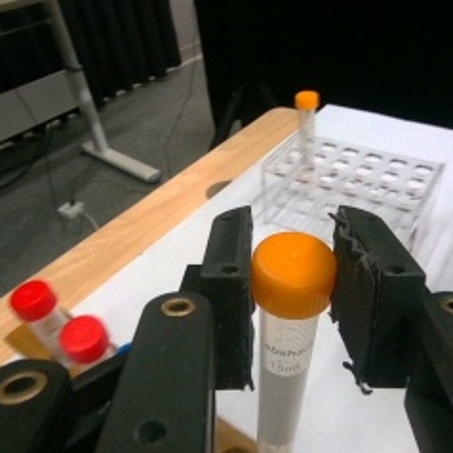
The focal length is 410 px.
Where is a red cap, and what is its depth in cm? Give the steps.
Location: (82, 337)
Edge pixels: (59, 339), (107, 339)
Size in pixels = 107 - 59 = 48 px
True size ~ 2.1 cm
Depth = focal length * true size / size in pixels = 410 * 2.1 / 48 = 17.9 cm
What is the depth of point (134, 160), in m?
1.76
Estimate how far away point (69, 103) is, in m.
1.68
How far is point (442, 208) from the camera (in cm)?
44.2
